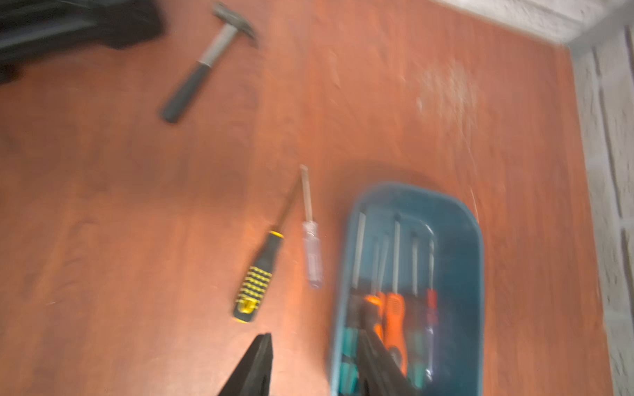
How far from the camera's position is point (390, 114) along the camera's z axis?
358mm

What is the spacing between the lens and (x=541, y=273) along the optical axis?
0.359 metres

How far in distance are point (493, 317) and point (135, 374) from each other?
0.443 meters

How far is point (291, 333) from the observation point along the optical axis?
0.886 feet

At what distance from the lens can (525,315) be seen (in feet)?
1.112

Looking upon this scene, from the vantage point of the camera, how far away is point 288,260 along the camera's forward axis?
28.4 cm

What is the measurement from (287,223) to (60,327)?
242 mm

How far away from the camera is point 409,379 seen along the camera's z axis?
0.909 ft

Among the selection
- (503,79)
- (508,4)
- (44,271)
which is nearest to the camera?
(44,271)

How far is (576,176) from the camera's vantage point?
41.8 cm

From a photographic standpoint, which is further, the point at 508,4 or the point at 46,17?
the point at 508,4

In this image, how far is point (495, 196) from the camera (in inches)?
14.47

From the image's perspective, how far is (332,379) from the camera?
228mm

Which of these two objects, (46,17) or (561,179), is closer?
(46,17)

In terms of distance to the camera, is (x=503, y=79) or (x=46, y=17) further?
(x=503, y=79)

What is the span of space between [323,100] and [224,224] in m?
0.208

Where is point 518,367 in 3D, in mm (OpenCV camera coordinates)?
(283, 223, 321)

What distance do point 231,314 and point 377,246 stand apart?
19.1 cm

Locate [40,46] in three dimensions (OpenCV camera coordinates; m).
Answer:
(-0.282, -0.145, 0.242)

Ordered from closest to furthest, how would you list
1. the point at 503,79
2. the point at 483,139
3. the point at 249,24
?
the point at 249,24
the point at 483,139
the point at 503,79

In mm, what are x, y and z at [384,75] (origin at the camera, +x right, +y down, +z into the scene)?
(107, -180, 371)

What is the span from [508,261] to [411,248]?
0.166m

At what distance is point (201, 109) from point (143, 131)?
69mm
